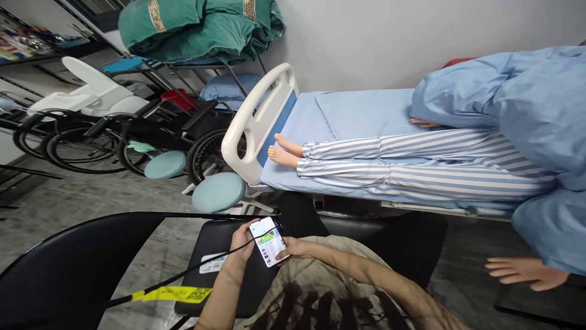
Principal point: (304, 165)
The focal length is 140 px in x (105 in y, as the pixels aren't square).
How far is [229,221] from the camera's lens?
705 millimetres

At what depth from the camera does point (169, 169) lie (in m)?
0.913

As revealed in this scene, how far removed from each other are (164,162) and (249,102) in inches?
35.47

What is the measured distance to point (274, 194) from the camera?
44.65 inches

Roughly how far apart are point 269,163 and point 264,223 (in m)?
0.332

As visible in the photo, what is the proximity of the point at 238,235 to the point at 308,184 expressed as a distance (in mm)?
323

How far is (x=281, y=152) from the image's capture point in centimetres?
55.1

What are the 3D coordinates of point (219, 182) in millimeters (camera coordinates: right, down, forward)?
(-464, 120, 780)

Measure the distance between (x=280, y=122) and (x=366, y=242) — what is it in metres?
0.812

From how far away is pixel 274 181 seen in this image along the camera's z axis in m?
0.621

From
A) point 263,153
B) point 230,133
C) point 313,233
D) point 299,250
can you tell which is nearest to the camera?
point 299,250

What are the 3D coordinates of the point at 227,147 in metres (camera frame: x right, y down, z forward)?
(-0.249, -0.077, 0.461)

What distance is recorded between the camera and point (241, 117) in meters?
0.491

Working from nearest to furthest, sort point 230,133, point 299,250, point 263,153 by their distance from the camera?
point 299,250, point 230,133, point 263,153

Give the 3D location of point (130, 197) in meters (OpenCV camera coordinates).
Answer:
(-1.645, 0.394, 1.347)

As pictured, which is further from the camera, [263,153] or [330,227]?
[263,153]

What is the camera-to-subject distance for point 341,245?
0.447 metres

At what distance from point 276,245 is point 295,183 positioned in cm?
28.2

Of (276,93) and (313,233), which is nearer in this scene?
(276,93)

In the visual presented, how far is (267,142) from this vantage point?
673 millimetres

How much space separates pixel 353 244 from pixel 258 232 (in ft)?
1.008

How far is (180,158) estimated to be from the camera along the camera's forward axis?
960 mm

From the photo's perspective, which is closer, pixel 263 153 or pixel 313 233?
pixel 263 153
